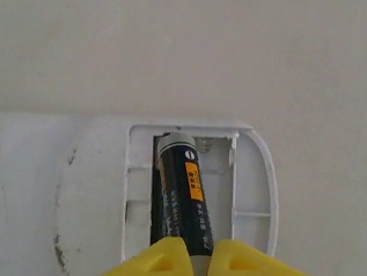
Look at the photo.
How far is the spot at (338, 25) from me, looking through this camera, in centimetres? About 14.5 centimetres.
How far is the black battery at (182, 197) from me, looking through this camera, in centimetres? About 10.4 centimetres.
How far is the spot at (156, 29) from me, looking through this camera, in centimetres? About 14.7 centimetres.
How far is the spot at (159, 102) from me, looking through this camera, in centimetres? About 14.6 centimetres.
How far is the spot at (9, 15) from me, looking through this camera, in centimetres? About 14.9 centimetres.
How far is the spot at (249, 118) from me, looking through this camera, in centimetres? About 14.5 centimetres.
